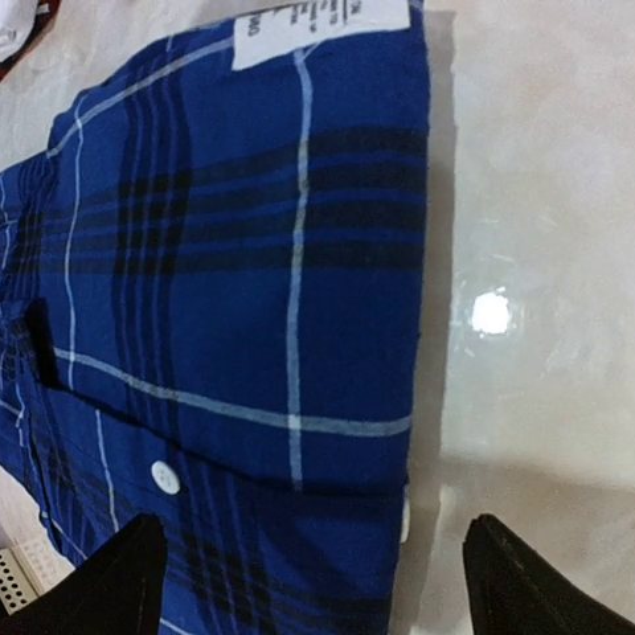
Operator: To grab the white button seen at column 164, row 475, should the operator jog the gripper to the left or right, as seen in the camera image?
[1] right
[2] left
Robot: 2
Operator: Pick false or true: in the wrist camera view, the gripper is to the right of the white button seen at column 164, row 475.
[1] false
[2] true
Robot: 2
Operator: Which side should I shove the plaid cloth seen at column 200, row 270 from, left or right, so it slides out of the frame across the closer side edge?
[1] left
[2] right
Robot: 2
